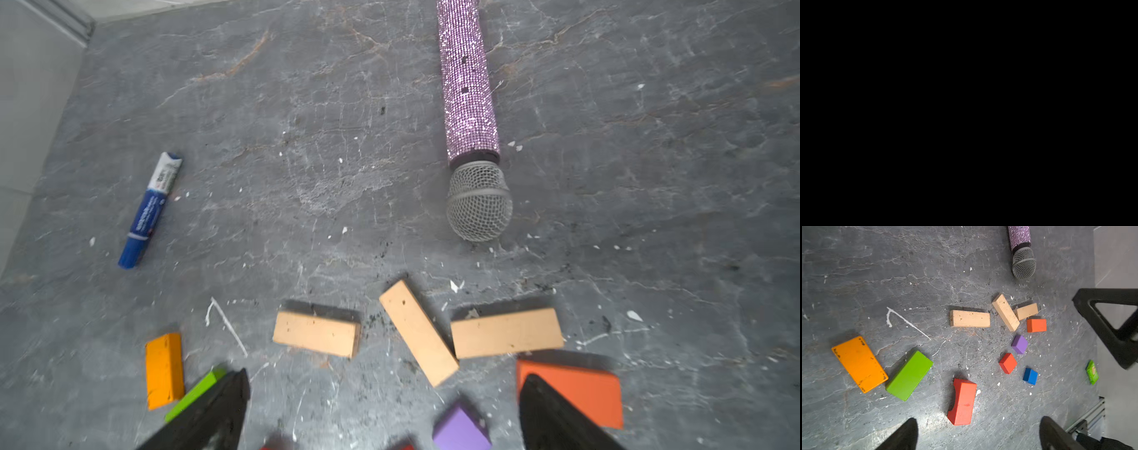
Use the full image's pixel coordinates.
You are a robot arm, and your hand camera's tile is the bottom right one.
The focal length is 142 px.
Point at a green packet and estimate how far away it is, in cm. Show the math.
Pixel: (1092, 372)
Opposite edges: (1088, 361), (1095, 383)
Apparent size = √((1095 - 1088)² + (383 - 361)²) = 23 px
True size ≈ 8.7 cm
Depth = focal length × true size / apparent size = 142 × 8.7 / 23 = 53.7 cm
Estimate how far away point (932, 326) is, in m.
0.22
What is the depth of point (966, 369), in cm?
25.6
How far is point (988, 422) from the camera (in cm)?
28.3
